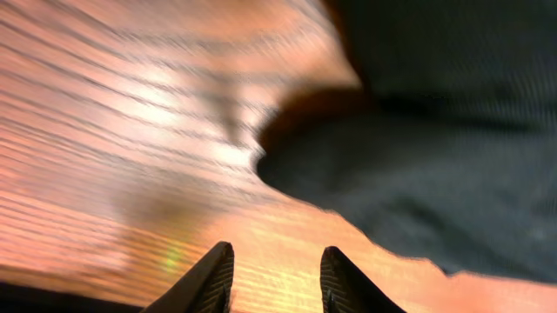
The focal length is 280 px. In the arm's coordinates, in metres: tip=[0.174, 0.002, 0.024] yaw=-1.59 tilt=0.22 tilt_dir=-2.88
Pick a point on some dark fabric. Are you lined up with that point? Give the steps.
Dark fabric: at (432, 170)
Where the gripper would land: (272, 184)
Gap right in the picture ≈ 0.060 m
Gap up in the picture ≈ 0.016 m
Picture right, in the arm's axes = (cos(yaw), sin(yaw)) = (cos(-1.59), sin(-1.59)) = (-0.019, -1.000)
Picture up, in the arm's axes = (-sin(yaw), cos(yaw)) = (1.000, -0.019)
Move = gap right × picture right + gap up × picture up = 0.060 × (-0.019, -1.000) + 0.016 × (1.000, -0.019) = (0.015, -0.060) m
Target = tip + move = (0.174, 0.002) + (0.015, -0.060) = (0.189, -0.058) m
Length of the move = √(0.015² + (-0.060)²) = 0.062 m
Lined up (within 0.02 m)? 0.062 ≥ 0.02, so no
